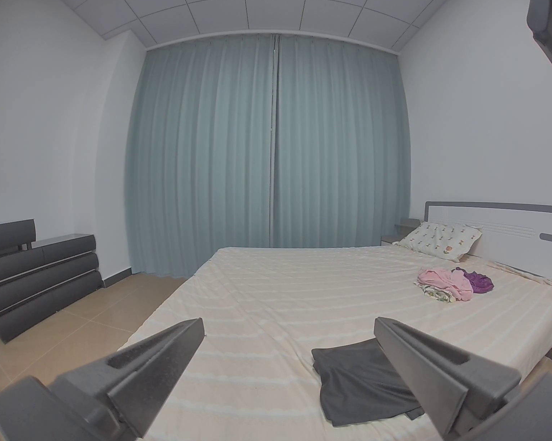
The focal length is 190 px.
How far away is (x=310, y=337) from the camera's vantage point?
1.499ft

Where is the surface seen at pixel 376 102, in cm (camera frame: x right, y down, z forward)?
(115.7, -141.5, 180.6)

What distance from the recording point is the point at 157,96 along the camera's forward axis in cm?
175.8

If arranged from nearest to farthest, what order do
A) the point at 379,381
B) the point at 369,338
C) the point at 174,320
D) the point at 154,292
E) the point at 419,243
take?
the point at 379,381
the point at 369,338
the point at 174,320
the point at 419,243
the point at 154,292

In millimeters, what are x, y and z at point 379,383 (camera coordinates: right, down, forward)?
(195, 312, 248)

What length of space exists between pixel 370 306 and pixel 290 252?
2.924ft

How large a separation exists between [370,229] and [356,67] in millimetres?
1965

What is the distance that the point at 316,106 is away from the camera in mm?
1816

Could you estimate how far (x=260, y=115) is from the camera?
180.6cm

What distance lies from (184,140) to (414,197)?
2635mm

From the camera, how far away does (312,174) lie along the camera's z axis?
186.3cm

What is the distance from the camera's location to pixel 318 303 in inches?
25.39

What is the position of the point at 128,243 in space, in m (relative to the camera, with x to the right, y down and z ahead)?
(-1.744, 0.244, 1.860)

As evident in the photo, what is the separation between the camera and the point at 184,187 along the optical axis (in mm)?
1852

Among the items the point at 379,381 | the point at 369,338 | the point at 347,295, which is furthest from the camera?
the point at 347,295

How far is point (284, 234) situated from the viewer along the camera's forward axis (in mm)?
1903

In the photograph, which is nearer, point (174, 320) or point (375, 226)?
point (174, 320)

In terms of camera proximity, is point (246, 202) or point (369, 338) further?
point (246, 202)

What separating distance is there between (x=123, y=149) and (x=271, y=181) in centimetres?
175.8

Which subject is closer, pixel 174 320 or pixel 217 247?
pixel 174 320

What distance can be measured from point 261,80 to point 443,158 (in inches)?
80.68

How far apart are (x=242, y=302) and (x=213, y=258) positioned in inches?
25.08

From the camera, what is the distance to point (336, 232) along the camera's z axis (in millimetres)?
1911
